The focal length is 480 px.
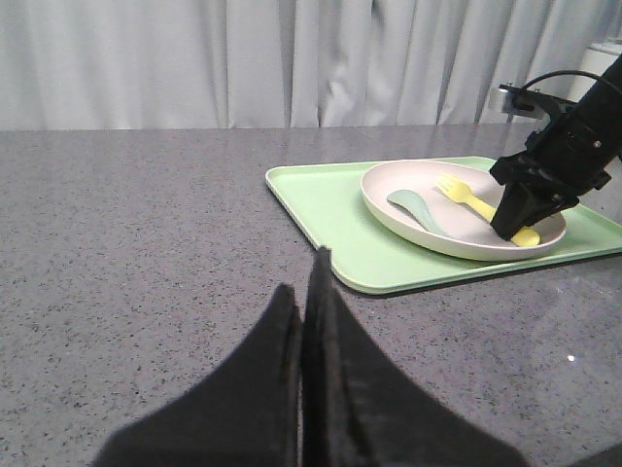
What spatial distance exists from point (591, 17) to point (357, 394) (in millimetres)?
1149

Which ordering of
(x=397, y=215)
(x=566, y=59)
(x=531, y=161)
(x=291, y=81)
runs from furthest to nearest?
1. (x=566, y=59)
2. (x=291, y=81)
3. (x=397, y=215)
4. (x=531, y=161)

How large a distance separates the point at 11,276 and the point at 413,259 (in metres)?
0.35

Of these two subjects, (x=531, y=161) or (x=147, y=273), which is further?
(x=531, y=161)

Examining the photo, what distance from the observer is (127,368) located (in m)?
0.31

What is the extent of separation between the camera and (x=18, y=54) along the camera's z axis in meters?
0.63

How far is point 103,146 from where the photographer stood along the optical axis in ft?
2.13

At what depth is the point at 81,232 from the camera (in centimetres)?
45.2

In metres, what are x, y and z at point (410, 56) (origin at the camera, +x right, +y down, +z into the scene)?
(0.179, -0.280, 0.866)

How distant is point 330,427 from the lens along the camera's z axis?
0.07 meters

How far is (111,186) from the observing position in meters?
0.55

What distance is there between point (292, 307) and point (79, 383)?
25.0 centimetres

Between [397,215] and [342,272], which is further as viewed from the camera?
[397,215]

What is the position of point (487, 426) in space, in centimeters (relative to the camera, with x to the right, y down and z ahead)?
(11.0, 13.5, 30.3)

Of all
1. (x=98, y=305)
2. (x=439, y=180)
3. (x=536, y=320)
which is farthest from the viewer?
(x=439, y=180)

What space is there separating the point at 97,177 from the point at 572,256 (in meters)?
0.53

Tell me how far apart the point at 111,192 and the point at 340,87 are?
1.486ft

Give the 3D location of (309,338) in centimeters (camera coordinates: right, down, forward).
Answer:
(-0.1, 2.8, 10.7)

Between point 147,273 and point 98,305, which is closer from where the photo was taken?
point 98,305

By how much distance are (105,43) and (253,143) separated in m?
0.24

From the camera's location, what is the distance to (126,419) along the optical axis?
10.99 inches

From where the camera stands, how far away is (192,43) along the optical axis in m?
0.71

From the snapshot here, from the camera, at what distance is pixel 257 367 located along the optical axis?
80 millimetres
